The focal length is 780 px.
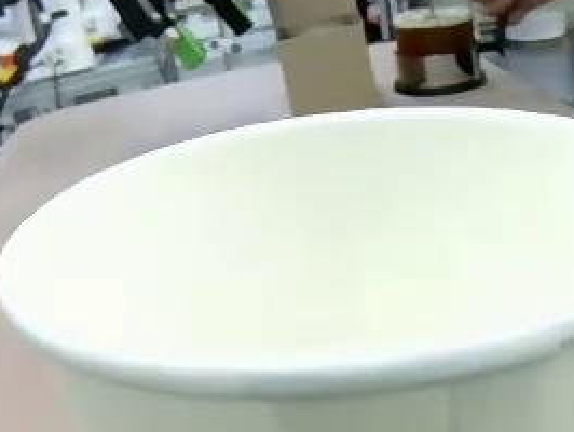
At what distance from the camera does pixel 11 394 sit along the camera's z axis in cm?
39.6

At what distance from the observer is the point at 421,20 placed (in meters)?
0.792

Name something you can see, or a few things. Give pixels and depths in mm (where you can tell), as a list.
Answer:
- glass carafe (434, 9)
- cup (367, 374): 63 mm

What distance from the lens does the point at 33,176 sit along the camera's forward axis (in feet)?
2.606

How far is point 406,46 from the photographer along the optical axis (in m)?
0.791

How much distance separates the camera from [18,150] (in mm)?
927
